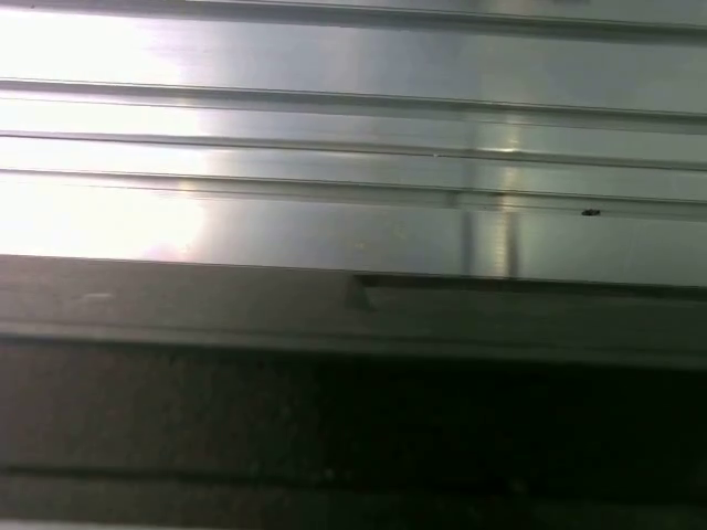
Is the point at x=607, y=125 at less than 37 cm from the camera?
yes
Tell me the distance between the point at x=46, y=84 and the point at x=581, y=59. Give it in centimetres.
approx 25.6 cm
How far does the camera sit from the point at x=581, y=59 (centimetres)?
The camera is 20.7 cm from the point at x=581, y=59.
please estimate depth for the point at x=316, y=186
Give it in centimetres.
Roughly 23.0 cm.
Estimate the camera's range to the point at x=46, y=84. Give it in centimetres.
The point at x=46, y=84 sits about 20.7 cm away.
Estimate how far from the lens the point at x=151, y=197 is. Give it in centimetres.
Approximately 22.8 cm.
